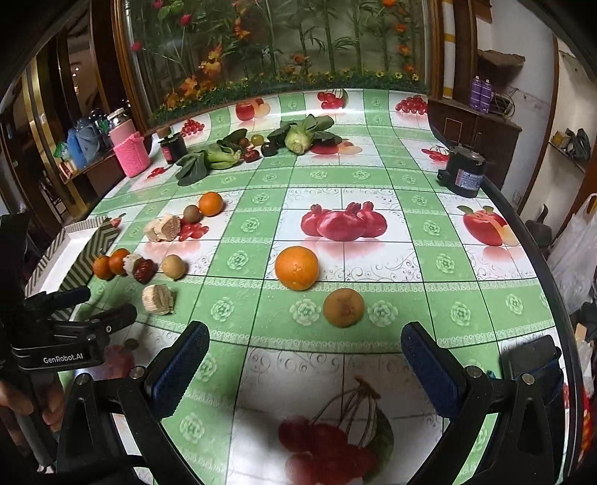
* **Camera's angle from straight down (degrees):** 45°
